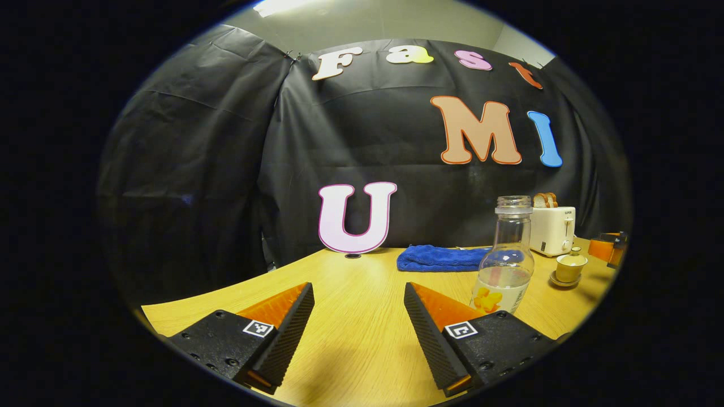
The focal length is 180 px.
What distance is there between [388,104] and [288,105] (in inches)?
19.62

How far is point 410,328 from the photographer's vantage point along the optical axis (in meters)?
0.20

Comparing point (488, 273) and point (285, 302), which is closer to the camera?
point (285, 302)

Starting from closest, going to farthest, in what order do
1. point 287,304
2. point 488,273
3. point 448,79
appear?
point 287,304 → point 488,273 → point 448,79

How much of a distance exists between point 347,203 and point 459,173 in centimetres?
47.5

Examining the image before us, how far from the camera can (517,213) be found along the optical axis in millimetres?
118

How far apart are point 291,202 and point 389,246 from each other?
46.3 cm

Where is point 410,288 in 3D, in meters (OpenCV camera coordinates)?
(0.038, 0.075, 0.131)

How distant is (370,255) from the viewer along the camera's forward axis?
614 mm

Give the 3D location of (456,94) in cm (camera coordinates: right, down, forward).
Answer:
(39.3, -54.1, 54.8)

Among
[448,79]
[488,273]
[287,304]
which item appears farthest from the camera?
[448,79]

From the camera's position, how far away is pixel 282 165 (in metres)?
0.73

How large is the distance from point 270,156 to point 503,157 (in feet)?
3.26

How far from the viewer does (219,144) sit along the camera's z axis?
48.8cm

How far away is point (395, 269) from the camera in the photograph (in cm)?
46.7

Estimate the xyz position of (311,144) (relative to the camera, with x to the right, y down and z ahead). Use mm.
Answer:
(-234, -323, 755)

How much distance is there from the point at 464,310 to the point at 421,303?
0.102ft

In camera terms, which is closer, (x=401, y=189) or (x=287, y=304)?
(x=287, y=304)

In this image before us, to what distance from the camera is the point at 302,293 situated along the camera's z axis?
11.7cm

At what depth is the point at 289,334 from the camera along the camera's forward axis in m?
0.07

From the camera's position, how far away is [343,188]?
29.73 inches

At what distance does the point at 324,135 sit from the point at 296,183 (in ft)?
0.91

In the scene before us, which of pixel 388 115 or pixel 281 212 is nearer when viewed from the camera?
pixel 388 115
